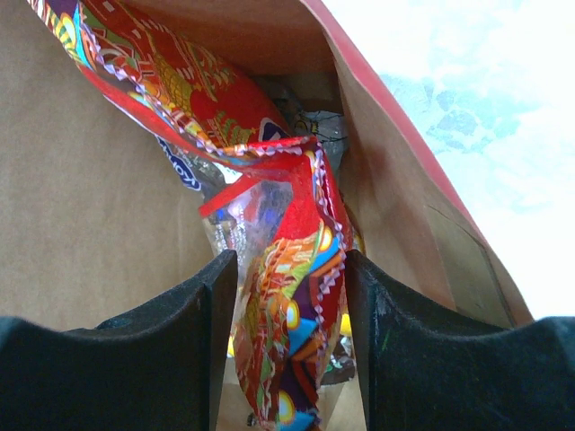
From the camera, how far is the red packet at column 296, row 225? A rough figure will do.
0.13 m.
please estimate depth for the spot at column 211, row 107
A rough figure will do.
0.14 m.
how far away is the spot at column 325, row 346 from the camera in this shot
A rough figure will do.
0.11 m.
What's the z-distance of the spot at column 287, row 90 from the camera? A rough figure will do.
0.29 m.
Quick check: how far is the spot at column 98, row 19 from the red packet at column 296, row 225? A rough figure will do.
0.09 m.
Please give distance of the spot at column 243, row 364 from the spot at column 287, row 90. A rough figure will do.
0.23 m.
Of the spot at column 98, row 19 and the spot at column 243, row 364, which lies nearer to the camera?
The spot at column 98, row 19.
